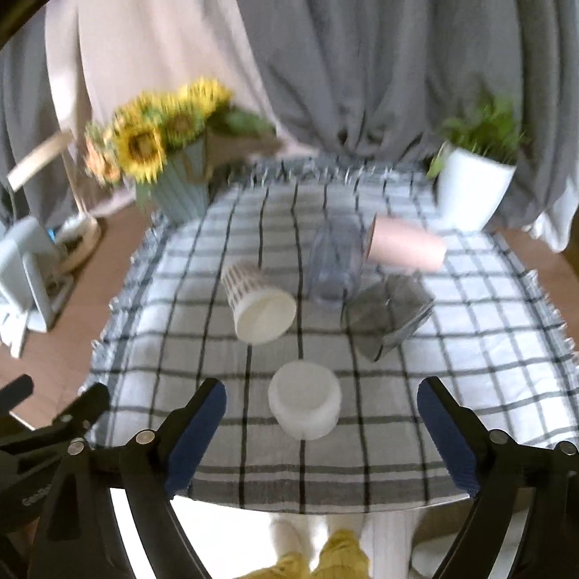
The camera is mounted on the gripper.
Can the hand, opened 3 centimetres, get around the patterned paper cup at (258, 303)?
Answer: No.
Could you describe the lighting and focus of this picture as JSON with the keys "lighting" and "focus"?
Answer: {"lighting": "bright", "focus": "slightly soft"}
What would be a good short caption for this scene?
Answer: Robot gripper facing a tabletop of cups
Compute the real length of the patterned paper cup at (258, 303). I need it in centimetres.
Answer: About 10.3 centimetres.
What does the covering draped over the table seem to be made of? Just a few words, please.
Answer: Woven fabric with fringed edges
Find the distance between the white cup at (305, 406) and the camera. I need it in centimetres.
Answer: About 21.2 centimetres.
